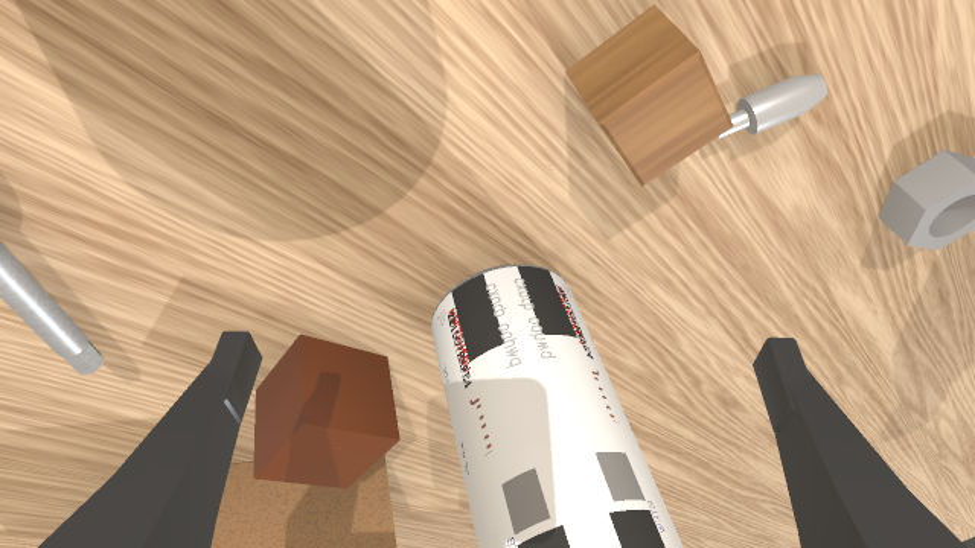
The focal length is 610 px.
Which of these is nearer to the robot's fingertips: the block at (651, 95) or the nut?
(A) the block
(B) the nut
(A) the block

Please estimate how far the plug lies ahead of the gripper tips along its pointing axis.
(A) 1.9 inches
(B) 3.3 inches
(B) 3.3 inches

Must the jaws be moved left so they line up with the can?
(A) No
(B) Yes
(A) No

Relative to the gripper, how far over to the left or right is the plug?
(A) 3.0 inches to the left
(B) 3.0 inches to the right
(B) 3.0 inches to the right

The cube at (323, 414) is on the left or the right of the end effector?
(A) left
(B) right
(A) left

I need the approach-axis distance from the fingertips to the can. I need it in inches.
0.4 inches.

